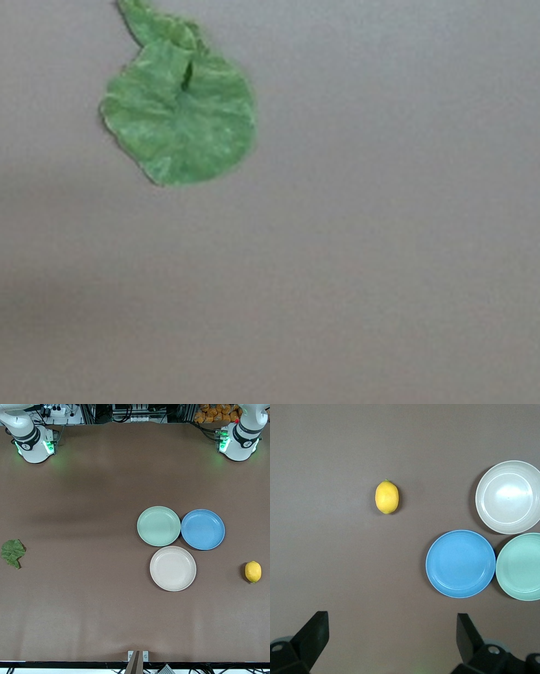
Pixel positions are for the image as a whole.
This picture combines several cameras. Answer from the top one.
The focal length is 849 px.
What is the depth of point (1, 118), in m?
0.635
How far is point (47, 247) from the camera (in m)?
0.649
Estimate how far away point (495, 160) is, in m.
0.637
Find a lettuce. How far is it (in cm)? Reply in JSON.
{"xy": [177, 97], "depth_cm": 62.9}
